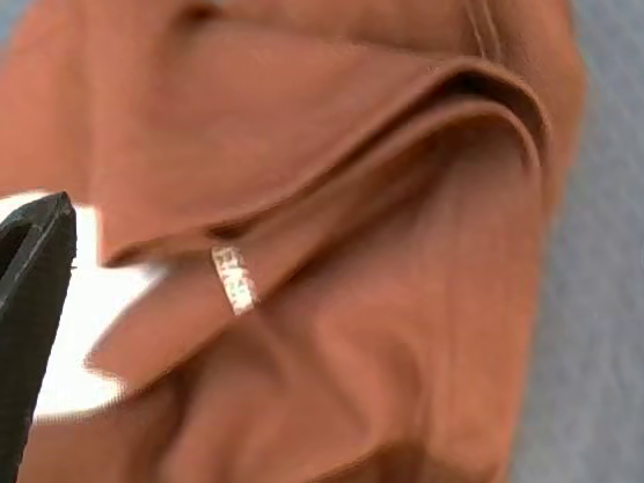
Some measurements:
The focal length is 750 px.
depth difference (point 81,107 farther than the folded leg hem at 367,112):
39 mm.
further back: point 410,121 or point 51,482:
Point 51,482.
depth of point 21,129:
203 mm.
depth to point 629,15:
211 mm.
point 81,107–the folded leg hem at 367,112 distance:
85 mm.
